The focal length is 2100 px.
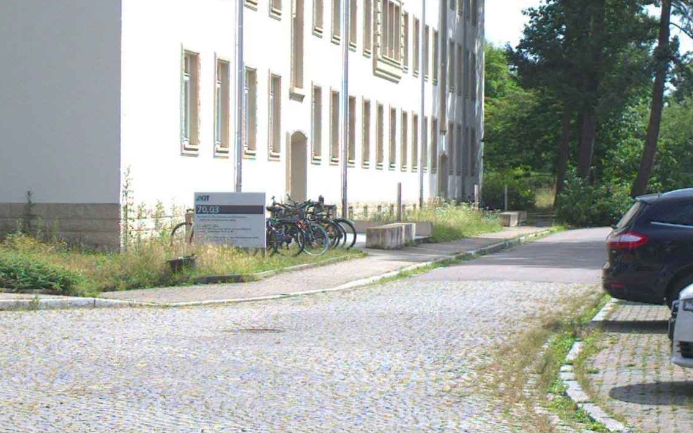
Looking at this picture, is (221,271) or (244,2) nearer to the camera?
(221,271)

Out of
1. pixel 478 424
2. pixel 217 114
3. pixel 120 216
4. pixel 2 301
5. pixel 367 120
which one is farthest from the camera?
pixel 367 120

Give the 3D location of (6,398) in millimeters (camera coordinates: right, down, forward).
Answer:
(-2364, 1258, 14512)

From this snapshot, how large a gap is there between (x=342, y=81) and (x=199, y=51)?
657 inches

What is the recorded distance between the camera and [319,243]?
133 ft

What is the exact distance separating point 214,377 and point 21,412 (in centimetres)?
292

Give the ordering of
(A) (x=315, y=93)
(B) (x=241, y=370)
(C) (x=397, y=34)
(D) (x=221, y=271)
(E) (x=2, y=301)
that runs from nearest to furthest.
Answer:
1. (B) (x=241, y=370)
2. (E) (x=2, y=301)
3. (D) (x=221, y=271)
4. (A) (x=315, y=93)
5. (C) (x=397, y=34)

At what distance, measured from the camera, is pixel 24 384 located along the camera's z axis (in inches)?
612

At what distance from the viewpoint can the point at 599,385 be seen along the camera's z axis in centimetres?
1626

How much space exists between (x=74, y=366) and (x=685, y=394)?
4921mm

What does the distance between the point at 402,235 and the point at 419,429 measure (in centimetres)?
3477

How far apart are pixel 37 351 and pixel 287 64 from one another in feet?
109

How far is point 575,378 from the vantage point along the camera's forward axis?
16967 millimetres

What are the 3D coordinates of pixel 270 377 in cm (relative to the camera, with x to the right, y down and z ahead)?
(-59, 124, 1631)

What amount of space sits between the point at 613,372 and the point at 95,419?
5912 millimetres

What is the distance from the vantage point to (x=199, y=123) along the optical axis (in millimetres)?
42256

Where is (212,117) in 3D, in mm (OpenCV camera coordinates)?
(-2798, -2049, 43673)

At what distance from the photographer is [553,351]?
19.3m

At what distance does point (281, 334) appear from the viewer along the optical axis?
21356 mm

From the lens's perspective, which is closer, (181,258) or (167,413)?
(167,413)

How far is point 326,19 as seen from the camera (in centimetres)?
5635

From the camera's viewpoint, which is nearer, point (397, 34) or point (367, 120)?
point (367, 120)

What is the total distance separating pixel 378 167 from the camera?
65351mm
